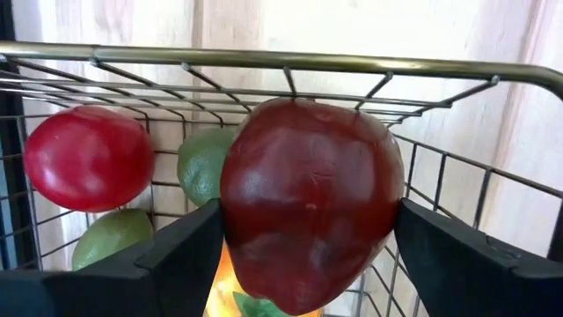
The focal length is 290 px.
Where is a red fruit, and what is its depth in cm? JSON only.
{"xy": [88, 158], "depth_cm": 16.3}
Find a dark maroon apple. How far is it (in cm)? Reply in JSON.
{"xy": [310, 201], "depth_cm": 8.6}
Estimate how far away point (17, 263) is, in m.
0.232
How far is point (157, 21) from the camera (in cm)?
19.7
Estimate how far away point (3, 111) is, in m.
0.209
